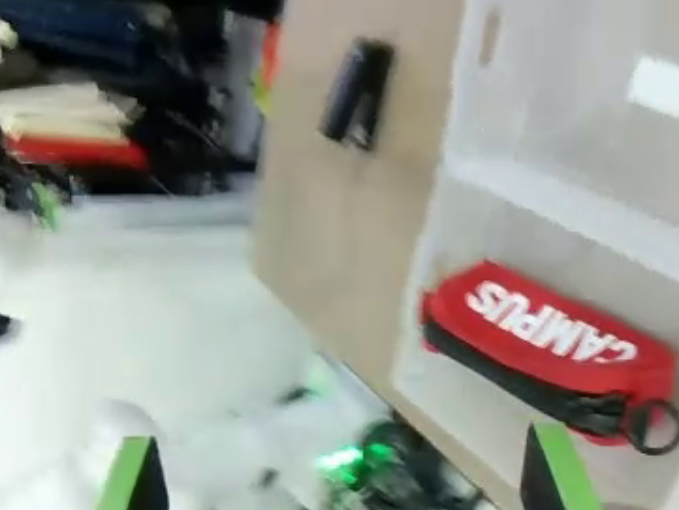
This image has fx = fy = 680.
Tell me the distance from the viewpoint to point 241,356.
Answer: 223.6 cm
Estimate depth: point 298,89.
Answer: 86.8 cm
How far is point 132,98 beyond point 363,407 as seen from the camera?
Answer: 88.4 cm
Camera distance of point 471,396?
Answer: 61.0 cm
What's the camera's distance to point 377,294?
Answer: 75.8 cm
